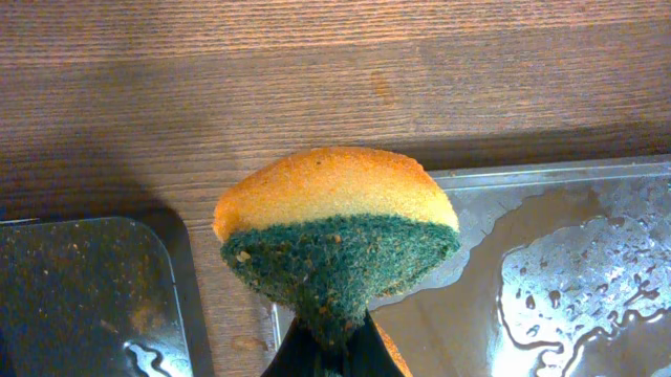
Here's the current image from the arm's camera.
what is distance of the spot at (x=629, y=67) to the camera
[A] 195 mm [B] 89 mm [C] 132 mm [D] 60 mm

A

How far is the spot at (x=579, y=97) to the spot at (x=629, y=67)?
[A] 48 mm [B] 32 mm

B

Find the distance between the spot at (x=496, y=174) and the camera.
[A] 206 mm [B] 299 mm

A

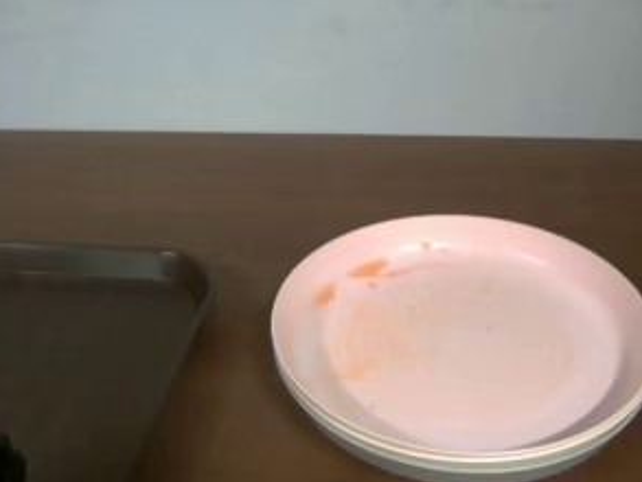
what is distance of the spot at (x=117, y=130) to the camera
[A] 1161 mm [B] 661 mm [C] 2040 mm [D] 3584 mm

B

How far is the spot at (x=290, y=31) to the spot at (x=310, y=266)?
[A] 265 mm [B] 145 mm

A

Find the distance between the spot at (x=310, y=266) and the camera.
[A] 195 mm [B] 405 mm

B

